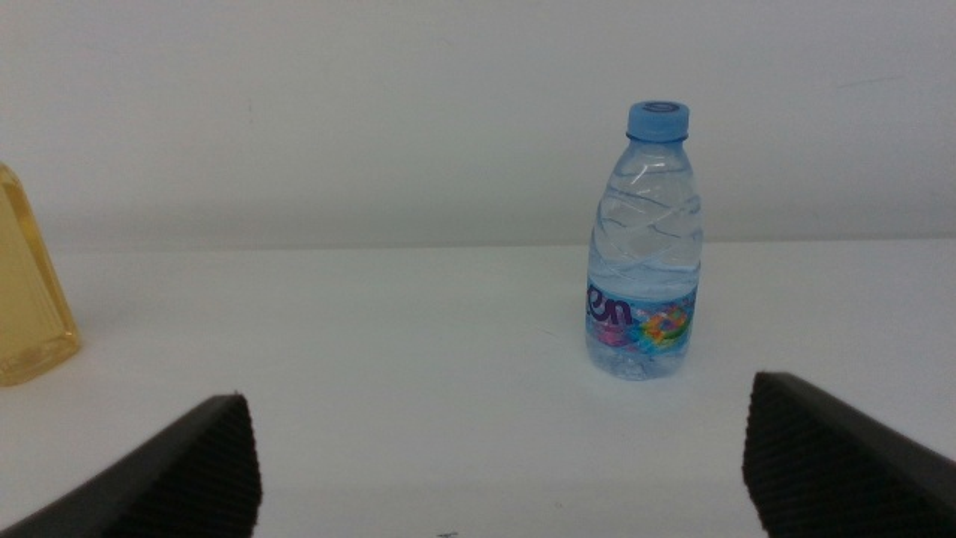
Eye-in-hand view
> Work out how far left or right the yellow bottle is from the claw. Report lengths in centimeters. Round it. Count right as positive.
-30
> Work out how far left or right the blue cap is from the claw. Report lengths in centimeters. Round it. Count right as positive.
9
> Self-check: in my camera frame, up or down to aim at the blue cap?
up
